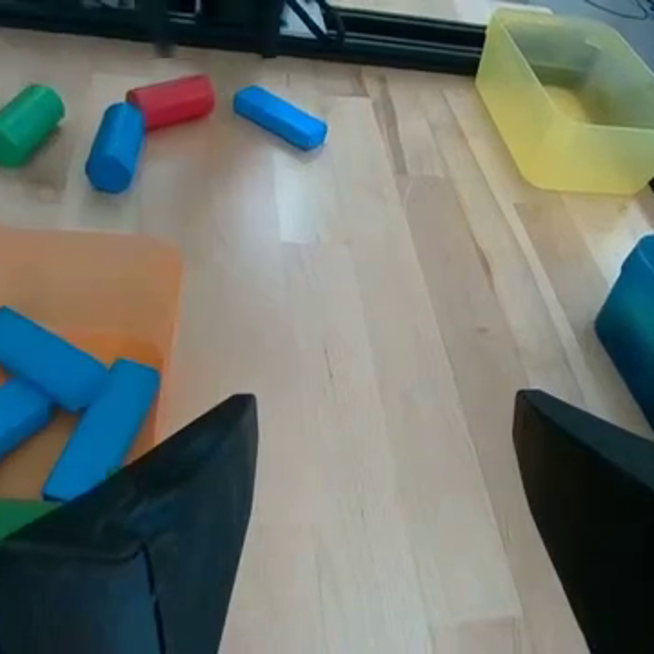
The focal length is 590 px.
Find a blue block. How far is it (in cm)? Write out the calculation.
Pixel: (280, 118)
Endpoints: (235, 94), (323, 141)
Size in pixels = sqrt((323 - 235)^2 + (141 - 94)^2) = 100 px
Physical size ≈ 8.0 cm
Depth = focal length * physical size / size in pixels = 590 * 8.0 / 100 = 47.2 cm
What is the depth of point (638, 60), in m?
0.52
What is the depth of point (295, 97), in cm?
50.6
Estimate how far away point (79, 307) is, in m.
0.31
